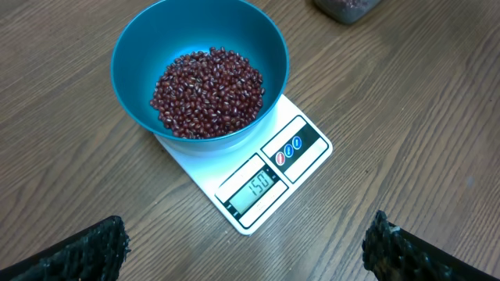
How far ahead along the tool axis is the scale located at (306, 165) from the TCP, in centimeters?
18.8 cm
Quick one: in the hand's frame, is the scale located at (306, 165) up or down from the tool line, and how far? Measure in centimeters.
Down 8.7 cm
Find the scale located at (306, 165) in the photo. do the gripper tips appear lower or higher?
Lower
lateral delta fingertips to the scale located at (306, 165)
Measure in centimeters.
Right 6.6 cm
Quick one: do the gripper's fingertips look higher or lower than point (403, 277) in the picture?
Higher
